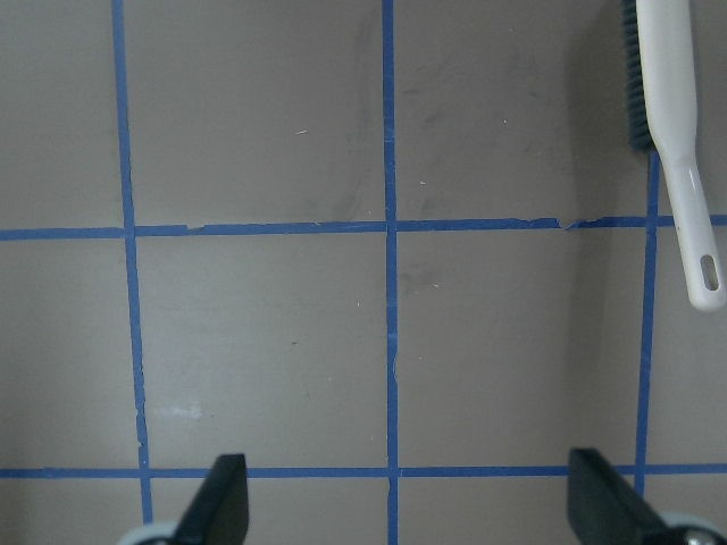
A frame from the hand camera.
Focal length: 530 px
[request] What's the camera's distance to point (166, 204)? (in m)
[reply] 0.488 meters
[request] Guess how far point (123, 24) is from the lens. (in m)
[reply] 0.470 meters
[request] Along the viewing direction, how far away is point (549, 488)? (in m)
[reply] 0.511 meters
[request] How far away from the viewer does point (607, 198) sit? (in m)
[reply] 0.478 meters
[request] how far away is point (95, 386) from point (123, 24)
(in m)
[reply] 0.338 meters
